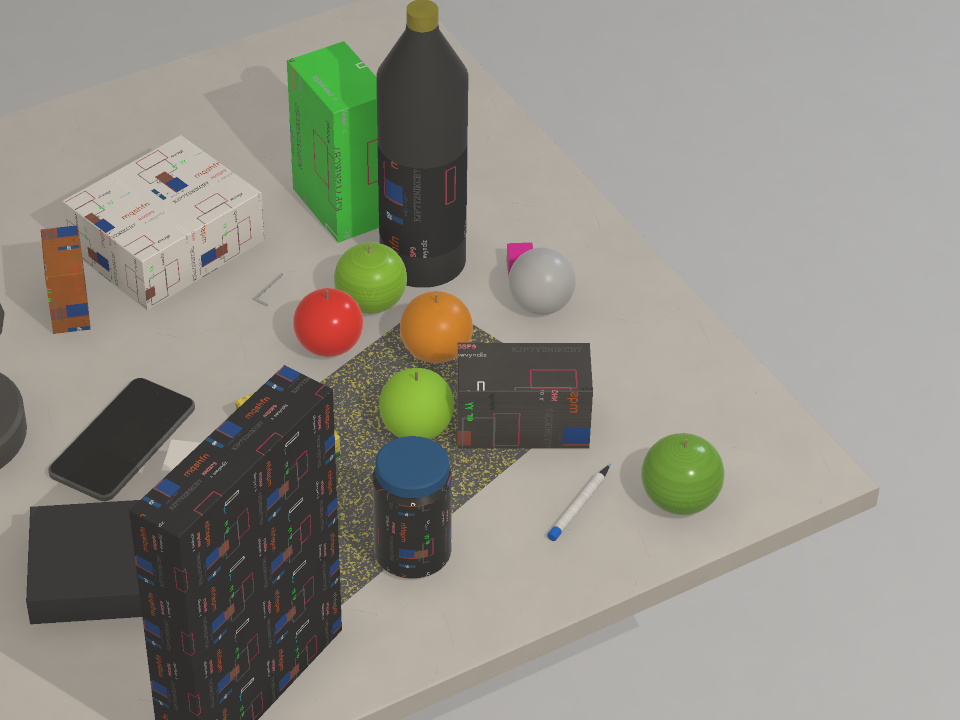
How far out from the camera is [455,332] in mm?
2355

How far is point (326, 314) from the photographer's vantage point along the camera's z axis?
7.731 feet

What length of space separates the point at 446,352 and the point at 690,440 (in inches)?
10.68

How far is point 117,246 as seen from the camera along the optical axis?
2.42 m

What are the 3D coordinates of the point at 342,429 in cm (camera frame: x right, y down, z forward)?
(-13.0, 6.6, 232.8)

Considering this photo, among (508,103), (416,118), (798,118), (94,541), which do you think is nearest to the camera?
(94,541)

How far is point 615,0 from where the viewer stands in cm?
400.0

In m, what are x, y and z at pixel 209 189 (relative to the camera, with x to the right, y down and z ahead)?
(-0.273, -0.172, 2.478)

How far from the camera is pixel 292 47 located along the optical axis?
2.76 metres

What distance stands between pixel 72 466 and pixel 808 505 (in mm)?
682

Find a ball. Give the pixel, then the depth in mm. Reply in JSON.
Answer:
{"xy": [542, 281], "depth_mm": 2400}

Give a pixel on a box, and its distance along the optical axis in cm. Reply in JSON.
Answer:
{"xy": [335, 139], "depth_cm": 242.6}

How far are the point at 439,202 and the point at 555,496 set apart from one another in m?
0.33

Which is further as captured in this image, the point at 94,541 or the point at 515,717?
the point at 515,717

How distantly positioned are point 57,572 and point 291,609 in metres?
0.24

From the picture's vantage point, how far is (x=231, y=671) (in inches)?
78.62

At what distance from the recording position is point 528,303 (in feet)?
7.92

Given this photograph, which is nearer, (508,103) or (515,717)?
(508,103)

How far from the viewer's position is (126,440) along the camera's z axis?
2302 millimetres
